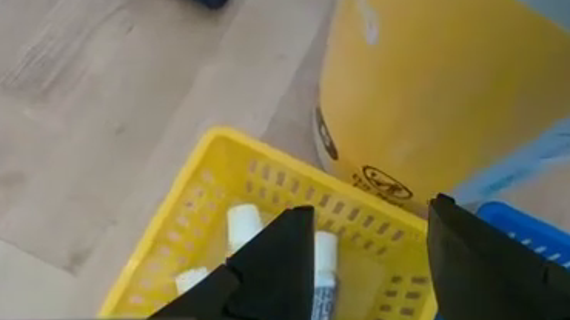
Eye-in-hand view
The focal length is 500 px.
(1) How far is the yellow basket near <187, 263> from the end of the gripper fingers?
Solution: 14.3 cm
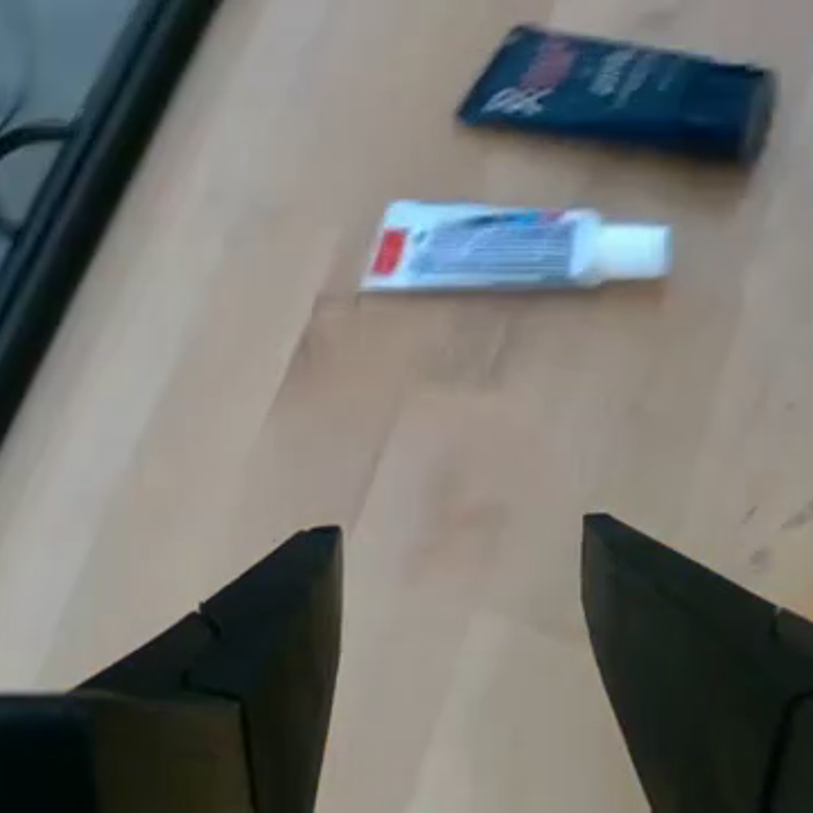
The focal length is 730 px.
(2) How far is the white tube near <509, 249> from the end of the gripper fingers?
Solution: 14.8 cm
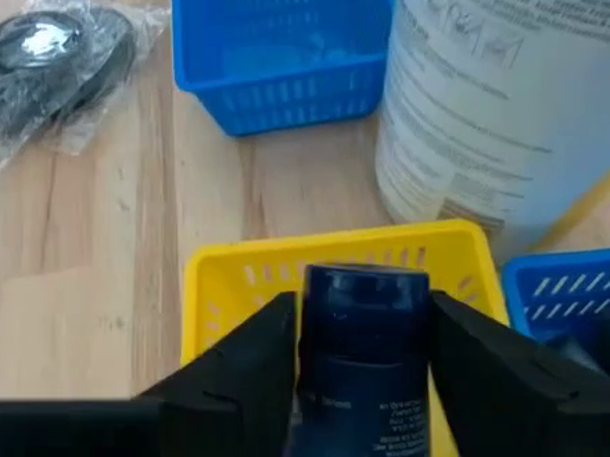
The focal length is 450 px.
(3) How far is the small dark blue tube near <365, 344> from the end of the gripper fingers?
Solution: 2.1 cm
